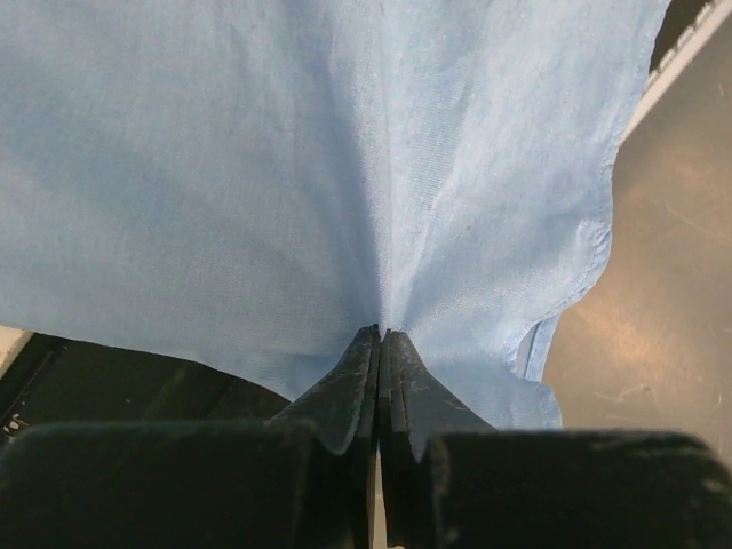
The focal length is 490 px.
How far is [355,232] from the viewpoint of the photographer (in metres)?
0.166

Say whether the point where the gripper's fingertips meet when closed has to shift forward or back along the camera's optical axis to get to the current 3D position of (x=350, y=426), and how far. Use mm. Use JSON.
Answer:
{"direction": "back", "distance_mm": 73}

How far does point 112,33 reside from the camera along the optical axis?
16.1 cm

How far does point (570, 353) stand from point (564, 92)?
0.119 meters

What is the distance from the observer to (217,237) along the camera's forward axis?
0.575 ft

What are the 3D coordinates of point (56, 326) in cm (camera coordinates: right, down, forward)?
(-11.2, 1.9, 18.3)

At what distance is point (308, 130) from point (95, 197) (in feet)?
0.246

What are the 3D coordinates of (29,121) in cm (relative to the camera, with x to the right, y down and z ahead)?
(-10.8, -4.9, 16.3)

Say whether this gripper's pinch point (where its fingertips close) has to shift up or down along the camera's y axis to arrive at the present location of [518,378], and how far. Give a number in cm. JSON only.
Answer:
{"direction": "down", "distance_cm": 2.2}

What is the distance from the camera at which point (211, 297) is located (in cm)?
17.9

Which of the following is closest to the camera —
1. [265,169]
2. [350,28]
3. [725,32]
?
[350,28]

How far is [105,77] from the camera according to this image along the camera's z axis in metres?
0.164

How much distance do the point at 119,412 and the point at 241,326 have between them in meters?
0.067

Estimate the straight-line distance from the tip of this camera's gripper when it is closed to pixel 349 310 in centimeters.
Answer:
3.1

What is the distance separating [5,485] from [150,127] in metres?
0.158

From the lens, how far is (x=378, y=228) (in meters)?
0.161

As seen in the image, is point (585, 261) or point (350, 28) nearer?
point (350, 28)

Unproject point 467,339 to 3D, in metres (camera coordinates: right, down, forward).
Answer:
(0.038, 0.024, 0.180)

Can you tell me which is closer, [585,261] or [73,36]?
[73,36]

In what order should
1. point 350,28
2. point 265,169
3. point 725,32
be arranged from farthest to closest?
point 725,32
point 265,169
point 350,28

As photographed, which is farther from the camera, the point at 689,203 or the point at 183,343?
the point at 689,203

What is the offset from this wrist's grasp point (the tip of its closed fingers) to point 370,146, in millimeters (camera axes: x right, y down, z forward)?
(-5, -61, 8)

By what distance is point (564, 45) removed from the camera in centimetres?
17.1

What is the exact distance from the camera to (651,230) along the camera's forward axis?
0.217 meters

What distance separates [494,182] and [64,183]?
14.5cm

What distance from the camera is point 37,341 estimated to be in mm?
191
